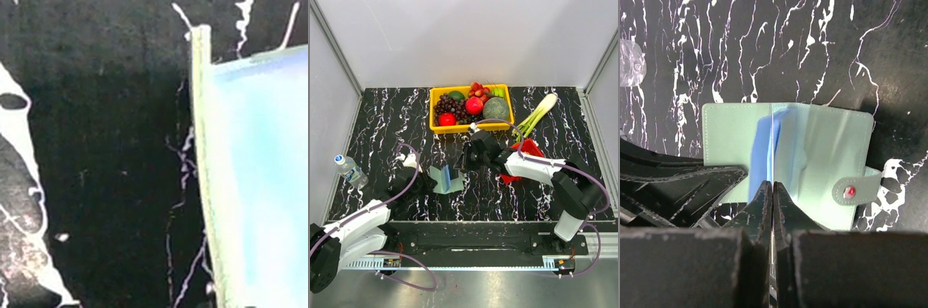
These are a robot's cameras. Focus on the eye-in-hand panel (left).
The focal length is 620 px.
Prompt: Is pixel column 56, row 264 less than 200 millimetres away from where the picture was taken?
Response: Yes.

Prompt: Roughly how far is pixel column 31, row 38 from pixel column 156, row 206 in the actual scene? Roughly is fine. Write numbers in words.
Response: Fifty-six millimetres.

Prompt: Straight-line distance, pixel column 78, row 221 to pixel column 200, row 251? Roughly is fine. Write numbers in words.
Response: Thirty-eight millimetres.

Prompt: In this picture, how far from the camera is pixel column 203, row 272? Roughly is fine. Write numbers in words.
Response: One hundred eighty-five millimetres.

